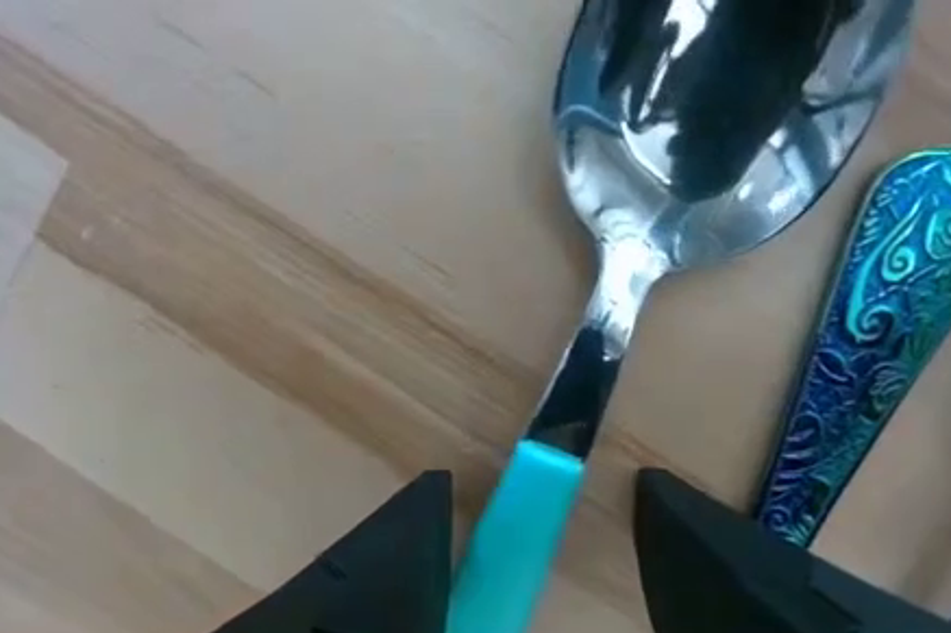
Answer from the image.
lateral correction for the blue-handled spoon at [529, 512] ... Left by 0.6 centimeters.
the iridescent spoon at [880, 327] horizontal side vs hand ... Right.
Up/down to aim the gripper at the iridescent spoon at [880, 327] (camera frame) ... Up.
